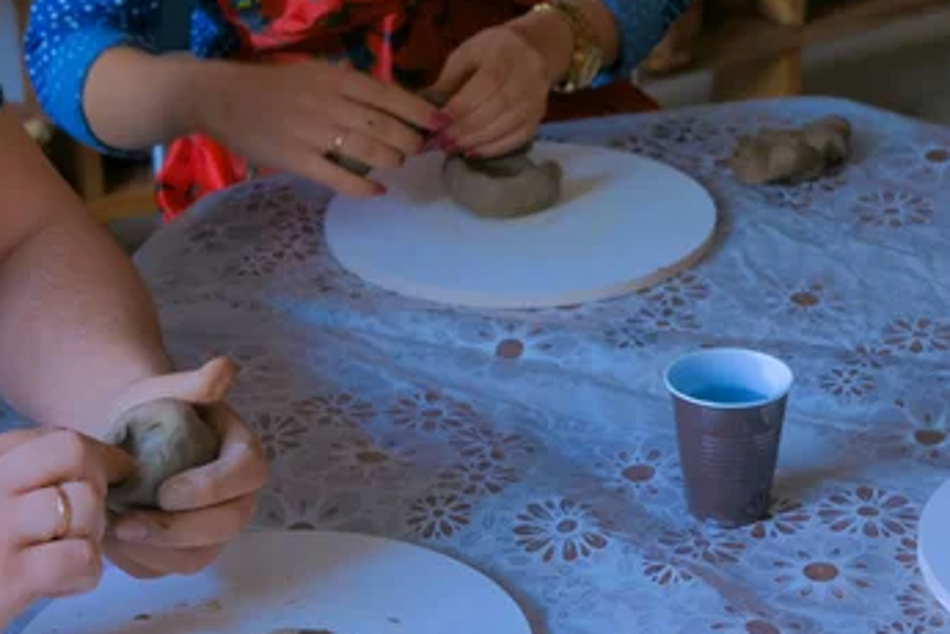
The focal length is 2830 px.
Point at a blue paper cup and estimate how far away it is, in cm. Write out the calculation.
Pixel: (728, 431)
Edges: (728, 351), (731, 525)
Size in the image = √((731 − 728)² + (525 − 351)²) = 174 px
Physical size ≈ 9.4 cm
Depth = focal length × physical size / size in the image = 2830 × 9.4 / 174 = 152.9 cm
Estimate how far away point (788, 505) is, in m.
1.58
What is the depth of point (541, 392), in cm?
170.4
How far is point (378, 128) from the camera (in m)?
1.92
